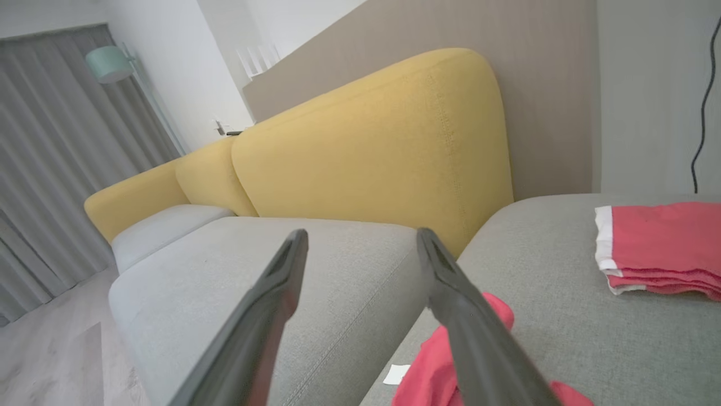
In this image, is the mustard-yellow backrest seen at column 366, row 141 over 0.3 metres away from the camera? Yes
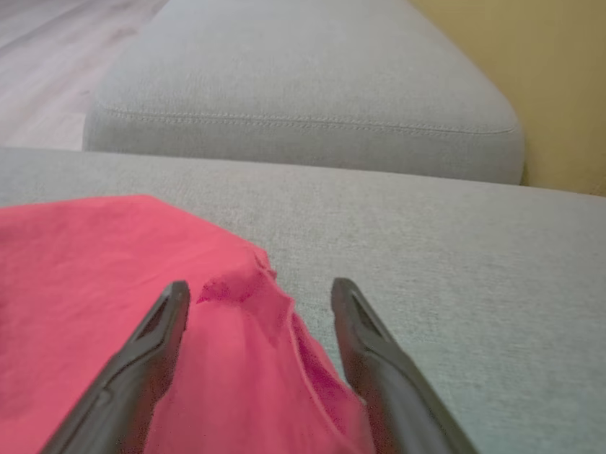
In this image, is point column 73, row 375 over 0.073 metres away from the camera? Yes
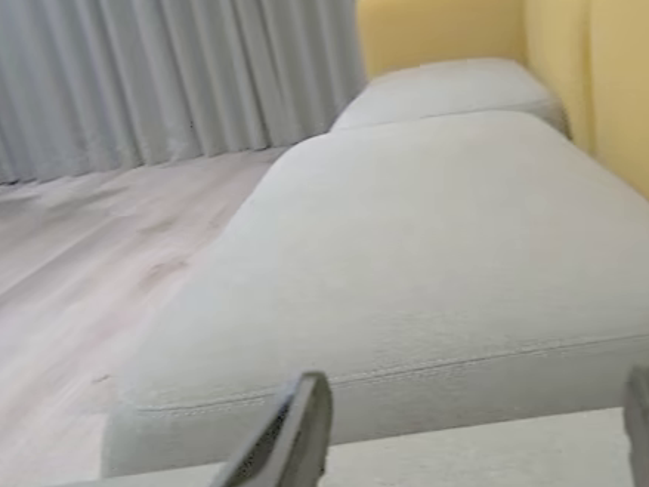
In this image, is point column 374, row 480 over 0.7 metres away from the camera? No
